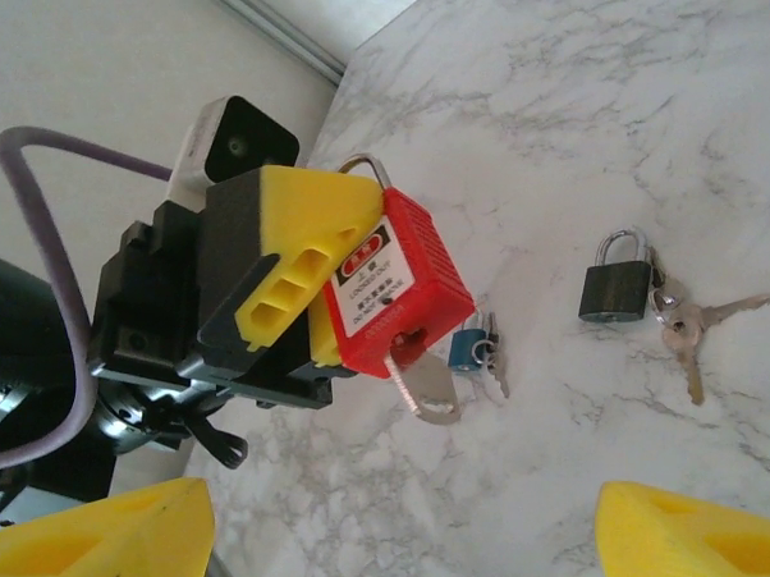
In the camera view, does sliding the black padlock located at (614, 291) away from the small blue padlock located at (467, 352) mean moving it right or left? right
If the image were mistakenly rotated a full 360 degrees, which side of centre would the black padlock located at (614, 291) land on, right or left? right
